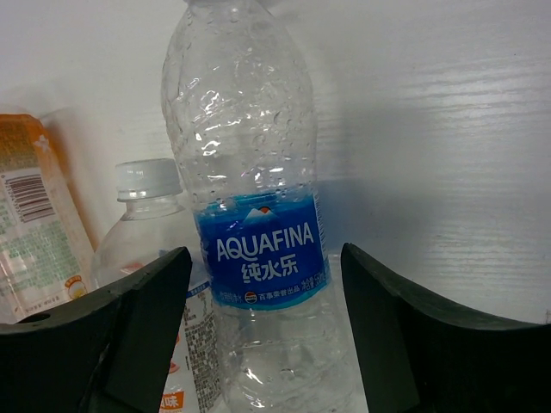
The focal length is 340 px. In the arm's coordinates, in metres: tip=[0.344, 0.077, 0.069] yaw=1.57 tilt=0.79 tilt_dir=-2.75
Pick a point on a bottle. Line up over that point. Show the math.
Bottle: pixel (238, 105)
Where the gripper would land: (265, 252)
Offset right in the picture ≈ -0.004 m
Offset up in the picture ≈ 0.061 m
Picture right, in the arm's axes = (cos(yaw), sin(yaw)) = (cos(1.57), sin(1.57)) = (0.001, 1.000)
Picture up, in the arm's axes = (-sin(yaw), cos(yaw)) = (-1.000, 0.001)
Move = offset right * picture right + offset up * picture up = -0.004 * (0.001, 1.000) + 0.061 * (-1.000, 0.001) = (-0.061, -0.004) m
Goal = tip + move = (0.344, 0.077) + (-0.061, -0.004) = (0.283, 0.073) m
Distance to move = sqrt((-0.061)^2 + (-0.004)^2) = 0.061 m
Lined up to begin with (within 0.02 m)? 0.061 >= 0.02, so no
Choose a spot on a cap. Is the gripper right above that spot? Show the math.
Cap: pixel (151, 178)
Where the gripper would land: (265, 252)
Offset right in the picture ≈ -0.056 m
Offset up in the picture ≈ 0.032 m
Picture right, in the arm's axes = (cos(yaw), sin(yaw)) = (cos(1.57), sin(1.57)) = (0.001, 1.000)
Picture up, in the arm's axes = (-sin(yaw), cos(yaw)) = (-1.000, 0.001)
Move = offset right * picture right + offset up * picture up = -0.056 * (0.001, 1.000) + 0.032 * (-1.000, 0.001) = (-0.032, -0.056) m
Goal = tip + move = (0.344, 0.077) + (-0.032, -0.056) = (0.312, 0.021) m
Distance to move = sqrt((-0.032)^2 + (-0.056)^2) = 0.064 m
Lined up (within 0.02 m)? 0.064 >= 0.02, so no
